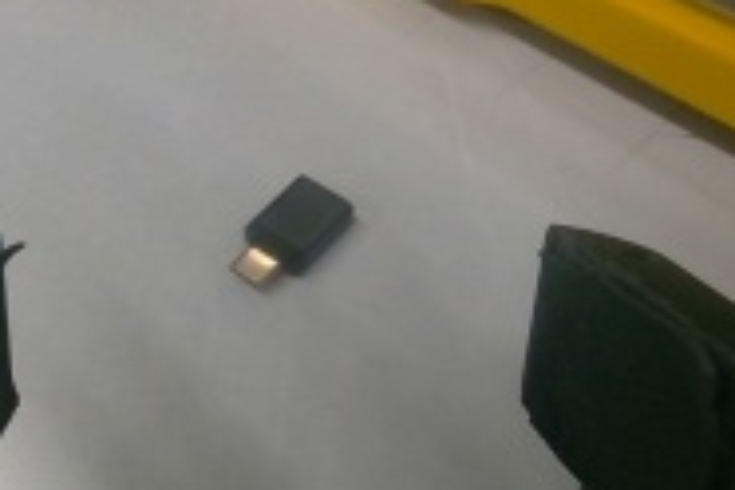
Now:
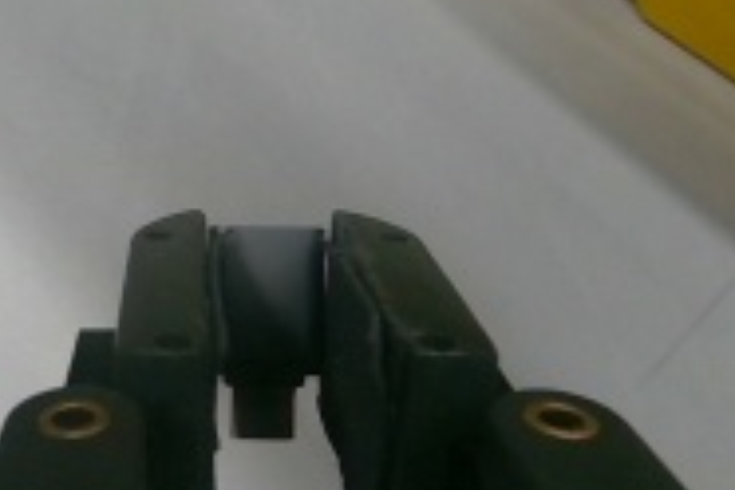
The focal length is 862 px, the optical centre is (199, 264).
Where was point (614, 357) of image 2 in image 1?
out of view
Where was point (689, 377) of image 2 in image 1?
out of view
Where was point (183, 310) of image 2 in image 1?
on the gripper
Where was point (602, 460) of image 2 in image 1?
on the gripper
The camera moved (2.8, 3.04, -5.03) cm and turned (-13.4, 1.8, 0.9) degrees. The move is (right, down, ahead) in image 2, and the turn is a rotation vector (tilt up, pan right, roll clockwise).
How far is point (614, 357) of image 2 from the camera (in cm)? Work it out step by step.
Match in image 1: out of view, so can't triangulate
Estimated depth ≈ 17.8 cm
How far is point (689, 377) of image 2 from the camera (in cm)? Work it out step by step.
Match in image 1: out of view, so can't triangulate
Estimated depth ≈ 17.5 cm
